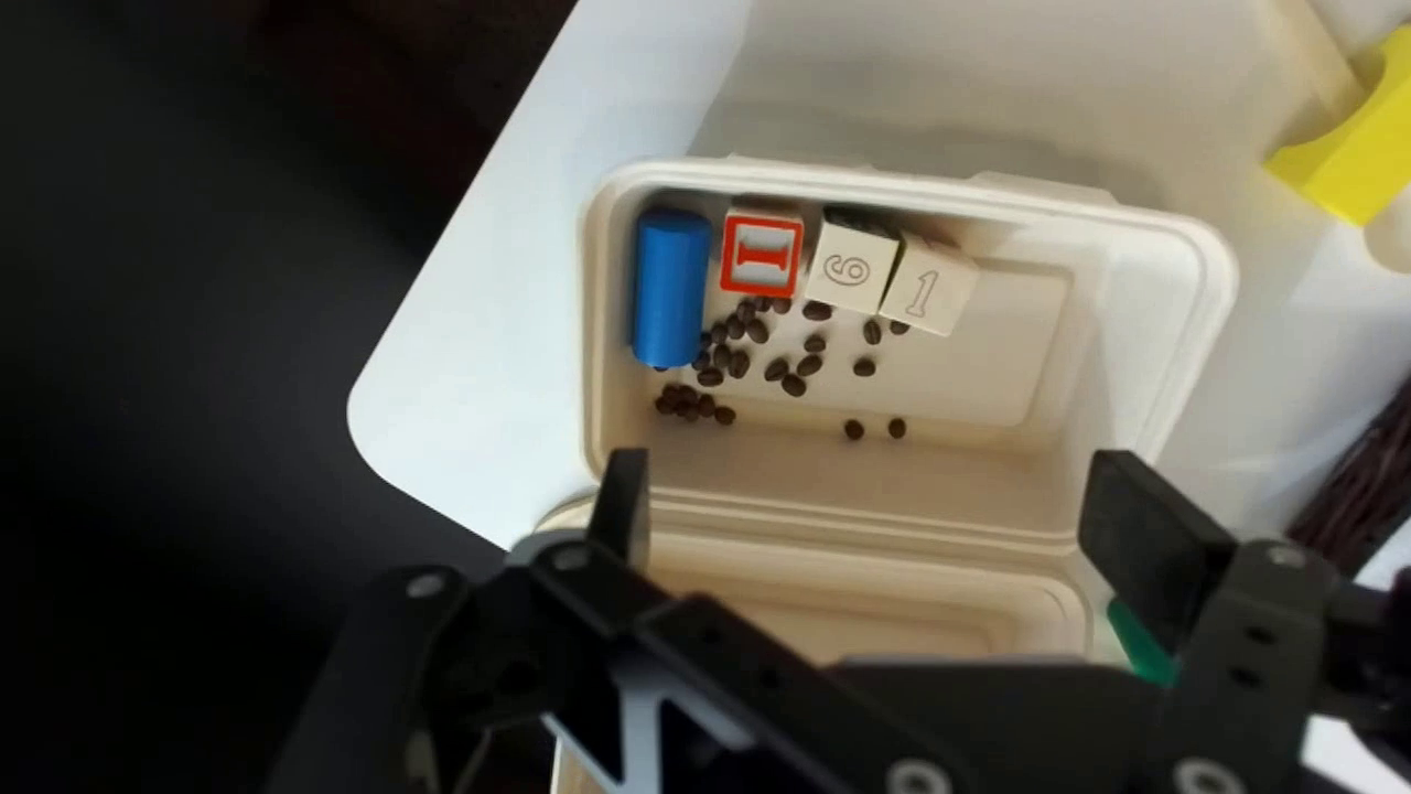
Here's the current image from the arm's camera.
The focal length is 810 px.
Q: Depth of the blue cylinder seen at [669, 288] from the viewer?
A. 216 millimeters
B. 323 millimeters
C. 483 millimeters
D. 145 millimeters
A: B
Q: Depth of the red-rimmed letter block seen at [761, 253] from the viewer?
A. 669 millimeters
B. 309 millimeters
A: B
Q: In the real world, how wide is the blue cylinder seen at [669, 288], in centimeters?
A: 2.9 centimeters.
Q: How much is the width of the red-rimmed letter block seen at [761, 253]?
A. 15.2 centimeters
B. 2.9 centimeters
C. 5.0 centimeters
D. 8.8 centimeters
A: B
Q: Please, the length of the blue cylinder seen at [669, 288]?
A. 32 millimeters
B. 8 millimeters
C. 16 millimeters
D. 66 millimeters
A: D
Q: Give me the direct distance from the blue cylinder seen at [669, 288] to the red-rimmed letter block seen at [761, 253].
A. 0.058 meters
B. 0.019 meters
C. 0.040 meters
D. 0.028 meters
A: C
